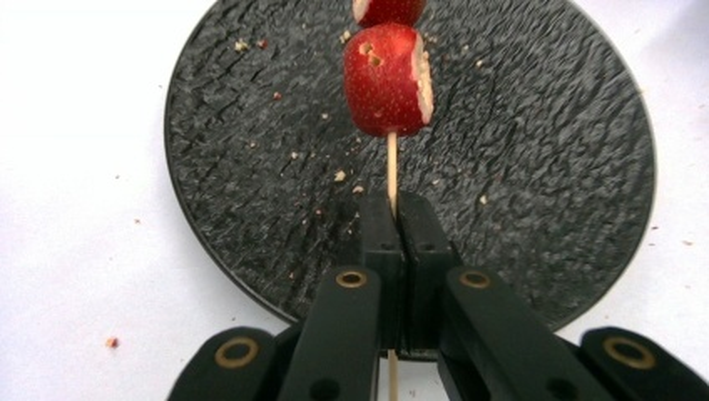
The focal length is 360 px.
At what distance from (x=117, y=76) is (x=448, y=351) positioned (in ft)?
0.637

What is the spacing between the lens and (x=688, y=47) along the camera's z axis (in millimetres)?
210

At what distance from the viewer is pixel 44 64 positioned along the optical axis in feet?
0.580

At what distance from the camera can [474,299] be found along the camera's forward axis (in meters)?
0.066

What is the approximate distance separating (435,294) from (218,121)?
0.117 m

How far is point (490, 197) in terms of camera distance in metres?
0.155

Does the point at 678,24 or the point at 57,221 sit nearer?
the point at 57,221

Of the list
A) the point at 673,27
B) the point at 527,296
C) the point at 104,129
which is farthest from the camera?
the point at 673,27

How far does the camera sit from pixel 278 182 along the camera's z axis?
5.80 inches

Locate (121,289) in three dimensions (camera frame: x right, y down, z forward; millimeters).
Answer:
(-92, 35, 141)

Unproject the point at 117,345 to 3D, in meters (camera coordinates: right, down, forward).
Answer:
(-0.088, 0.054, 0.134)

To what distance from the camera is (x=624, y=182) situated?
5.94 inches

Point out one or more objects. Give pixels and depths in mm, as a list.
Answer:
- skewer [393, 172]: 105 mm
- plate [542, 167]: 160 mm

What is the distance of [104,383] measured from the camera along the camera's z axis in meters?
0.130

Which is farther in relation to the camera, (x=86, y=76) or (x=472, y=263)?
(x=86, y=76)

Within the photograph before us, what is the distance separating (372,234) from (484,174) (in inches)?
3.67

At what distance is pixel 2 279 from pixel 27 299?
0.014m

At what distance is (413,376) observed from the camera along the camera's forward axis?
0.434 ft
